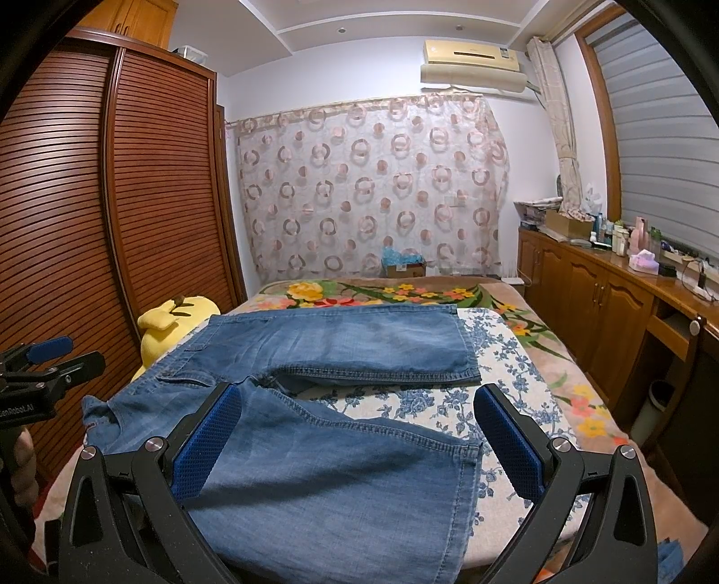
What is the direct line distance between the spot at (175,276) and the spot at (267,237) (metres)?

1.26 m

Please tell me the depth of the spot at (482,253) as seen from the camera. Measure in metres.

1.96 m

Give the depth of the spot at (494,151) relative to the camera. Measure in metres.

1.68 m

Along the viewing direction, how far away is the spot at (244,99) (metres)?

1.88 m

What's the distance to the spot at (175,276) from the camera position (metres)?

1.07 m

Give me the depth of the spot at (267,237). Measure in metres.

2.25 m

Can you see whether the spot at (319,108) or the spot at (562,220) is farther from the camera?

The spot at (319,108)

